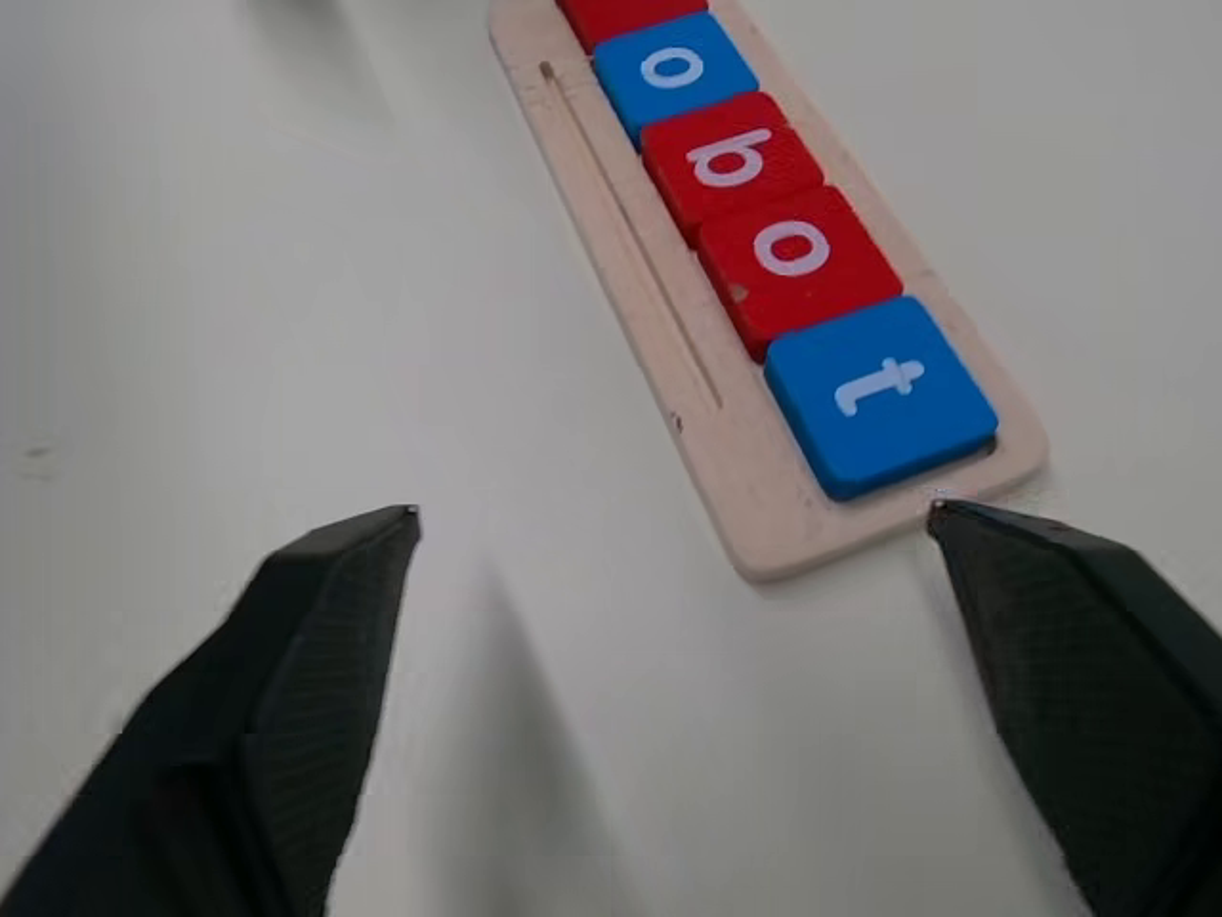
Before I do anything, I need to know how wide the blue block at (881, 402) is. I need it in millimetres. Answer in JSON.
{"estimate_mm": 31}

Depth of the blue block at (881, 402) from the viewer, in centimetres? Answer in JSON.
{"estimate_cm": 12.7}

